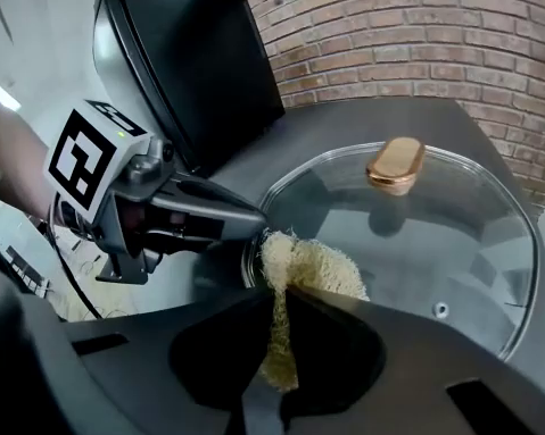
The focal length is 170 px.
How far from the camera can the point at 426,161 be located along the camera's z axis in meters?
0.180

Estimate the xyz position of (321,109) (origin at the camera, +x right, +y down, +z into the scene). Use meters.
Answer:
(0.167, -0.373, 0.510)

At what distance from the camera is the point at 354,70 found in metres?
0.434

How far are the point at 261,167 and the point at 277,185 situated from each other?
0.096m

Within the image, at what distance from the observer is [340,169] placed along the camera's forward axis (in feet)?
0.764

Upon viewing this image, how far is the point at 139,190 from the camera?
0.342 ft

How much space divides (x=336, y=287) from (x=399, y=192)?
0.079 meters

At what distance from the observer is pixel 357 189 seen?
0.638ft

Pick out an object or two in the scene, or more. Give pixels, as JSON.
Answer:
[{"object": "glass", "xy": [434, 244]}]

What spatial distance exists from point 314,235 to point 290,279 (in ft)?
0.234

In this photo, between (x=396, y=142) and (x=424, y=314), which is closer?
(x=424, y=314)

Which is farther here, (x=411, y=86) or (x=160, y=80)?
(x=411, y=86)

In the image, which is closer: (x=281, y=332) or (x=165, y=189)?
(x=281, y=332)

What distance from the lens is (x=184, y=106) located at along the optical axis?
11.49 inches

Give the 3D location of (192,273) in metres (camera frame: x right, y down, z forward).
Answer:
(-0.096, 0.068, 0.196)

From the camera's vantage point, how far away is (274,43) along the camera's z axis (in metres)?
0.493

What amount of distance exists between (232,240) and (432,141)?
1.129 feet

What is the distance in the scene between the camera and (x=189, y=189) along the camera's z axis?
0.162m
